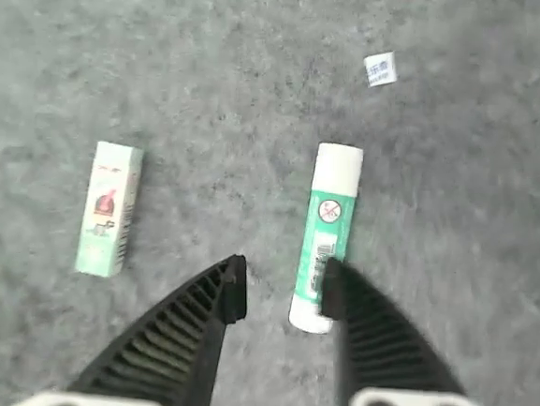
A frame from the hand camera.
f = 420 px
**Camera-to-spot at pixel (358,111) range?
Options: 10 centimeters | 20 centimeters**
20 centimeters

**distance camera the spot at pixel (480,365)
Options: 7 centimeters | 20 centimeters | 12 centimeters | 36 centimeters**
20 centimeters

**ok so the spot at pixel (447,399) and the spot at pixel (471,69), which one is further away from the camera in this shot
Options: the spot at pixel (447,399) | the spot at pixel (471,69)**
the spot at pixel (471,69)

**The spot at pixel (471,69) from the spot at pixel (358,111), distance?
Options: 11 centimeters | 5 centimeters**
5 centimeters

**hey which is further back, the spot at pixel (469,136) or the spot at pixel (197,292)
Options: the spot at pixel (469,136) | the spot at pixel (197,292)**
the spot at pixel (469,136)

